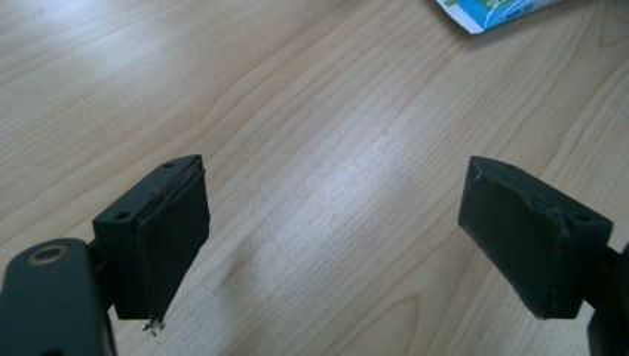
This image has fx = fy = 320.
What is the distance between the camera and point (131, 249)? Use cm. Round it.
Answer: About 6 centimeters.
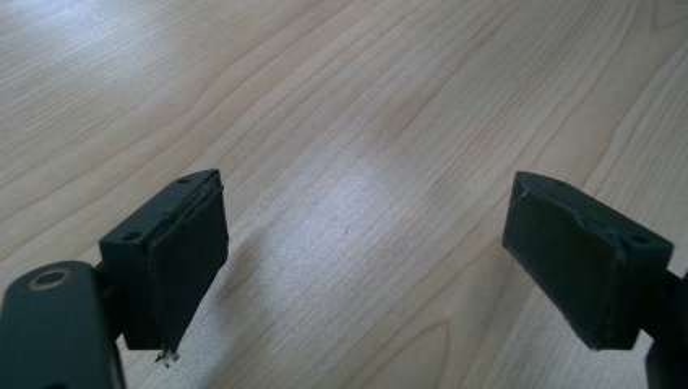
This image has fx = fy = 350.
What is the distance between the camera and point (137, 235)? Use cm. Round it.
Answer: About 7 centimeters.
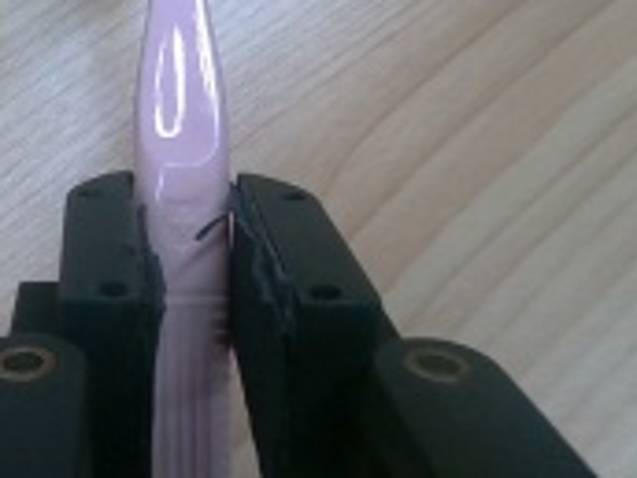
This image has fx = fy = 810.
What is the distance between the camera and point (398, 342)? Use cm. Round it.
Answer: About 8 centimeters.
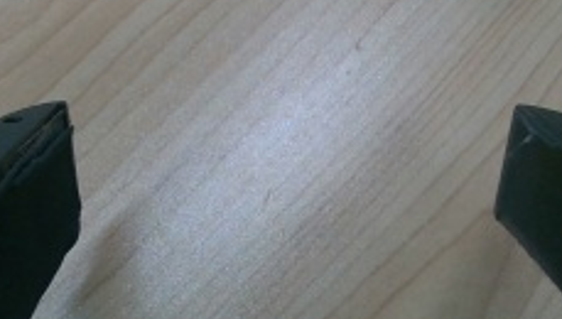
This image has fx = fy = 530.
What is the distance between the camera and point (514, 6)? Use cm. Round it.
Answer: About 15 centimeters.
